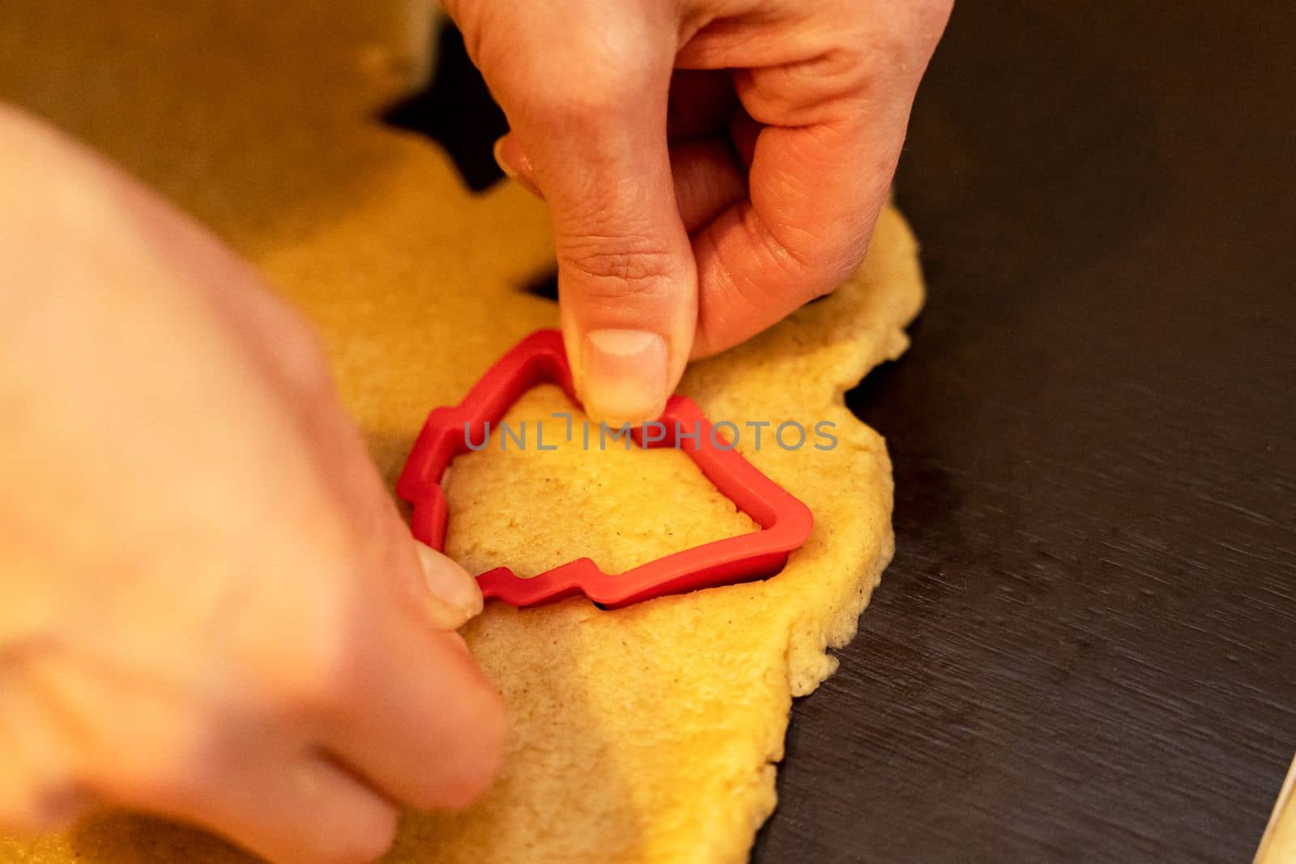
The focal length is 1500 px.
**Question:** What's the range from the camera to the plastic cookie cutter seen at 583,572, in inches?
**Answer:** 9.1

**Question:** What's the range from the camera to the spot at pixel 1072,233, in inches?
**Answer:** 11.6

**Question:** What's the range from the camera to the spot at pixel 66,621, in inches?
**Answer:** 6.6

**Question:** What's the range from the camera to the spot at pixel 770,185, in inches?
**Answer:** 9.7

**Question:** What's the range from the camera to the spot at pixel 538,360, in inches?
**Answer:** 10.2

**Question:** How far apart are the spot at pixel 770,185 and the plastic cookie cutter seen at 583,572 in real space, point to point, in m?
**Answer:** 0.071

